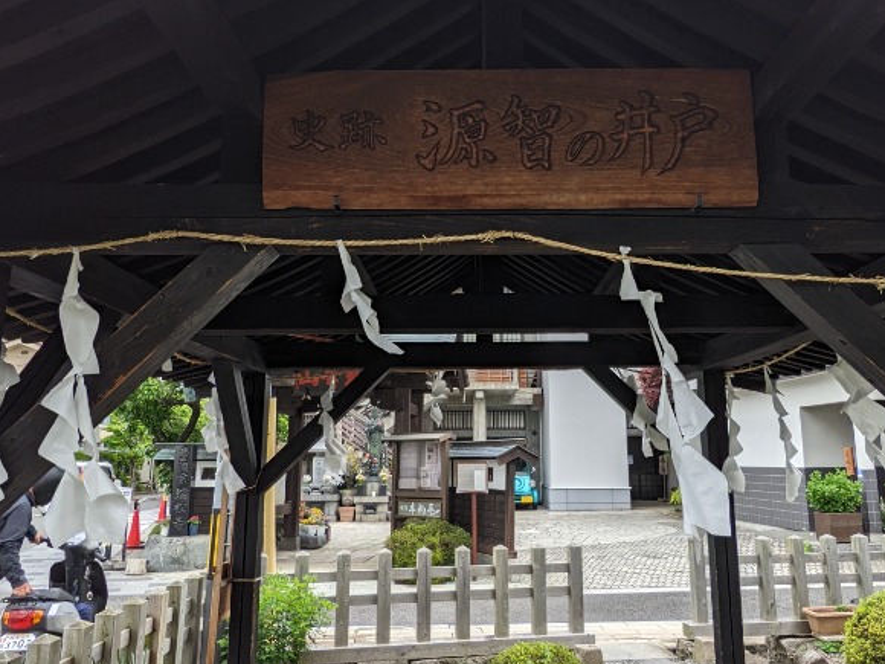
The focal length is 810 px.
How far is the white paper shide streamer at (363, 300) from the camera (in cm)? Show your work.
Edges: (335, 243), (394, 355)
Real span ≈ 42.7 cm
Span in the image = √((394 - 335)² + (355 - 243)²) = 127 px
Depth = focal length · real span / span in the image = 810 · 42.7 / 127 = 272.3 cm
